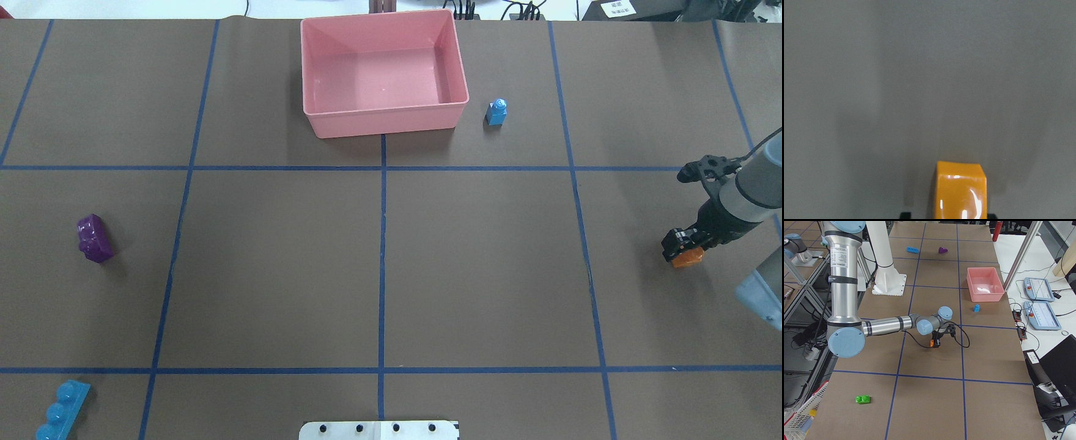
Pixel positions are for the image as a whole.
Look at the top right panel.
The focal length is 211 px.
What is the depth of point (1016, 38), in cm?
13.7
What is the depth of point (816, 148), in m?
0.152
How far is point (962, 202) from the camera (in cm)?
12.9
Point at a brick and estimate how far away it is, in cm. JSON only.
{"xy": [961, 192], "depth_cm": 13.1}
